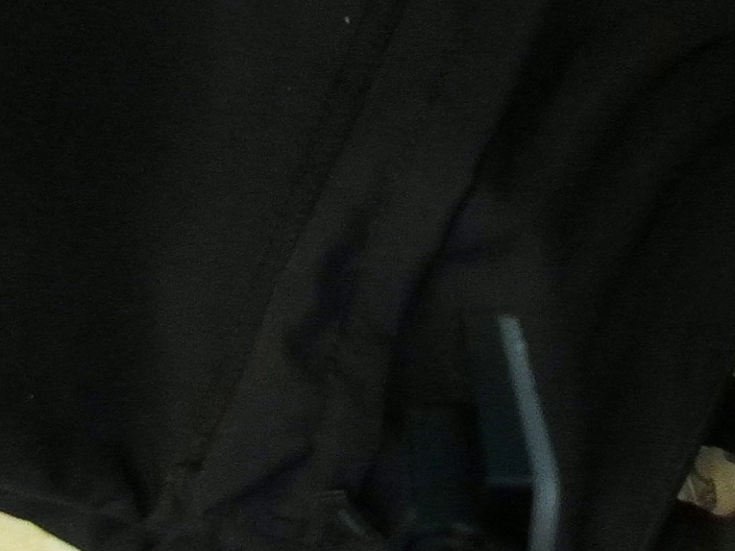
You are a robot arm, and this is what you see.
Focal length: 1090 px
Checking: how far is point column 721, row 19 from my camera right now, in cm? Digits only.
38.4

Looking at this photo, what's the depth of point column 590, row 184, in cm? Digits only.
38.7

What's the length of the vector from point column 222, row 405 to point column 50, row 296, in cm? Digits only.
6.4

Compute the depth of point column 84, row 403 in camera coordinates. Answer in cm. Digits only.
34.4

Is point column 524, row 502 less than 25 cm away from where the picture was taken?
Yep

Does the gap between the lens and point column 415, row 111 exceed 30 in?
Nope

